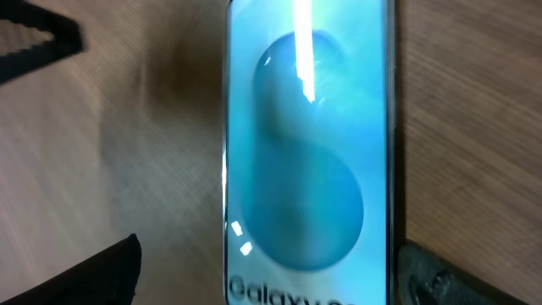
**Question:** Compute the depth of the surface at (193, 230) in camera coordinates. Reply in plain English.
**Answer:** 0.139 metres from the camera.

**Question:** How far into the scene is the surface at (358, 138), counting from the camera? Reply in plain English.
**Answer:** 0.096 metres, roughly.

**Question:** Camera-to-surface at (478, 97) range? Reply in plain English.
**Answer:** 0.088 metres from the camera.

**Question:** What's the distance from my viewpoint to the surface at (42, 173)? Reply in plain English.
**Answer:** 0.206 metres.

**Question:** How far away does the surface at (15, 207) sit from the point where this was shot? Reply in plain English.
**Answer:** It's roughly 0.223 metres from the lens.

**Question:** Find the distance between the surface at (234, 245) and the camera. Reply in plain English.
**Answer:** About 0.117 metres from the camera.

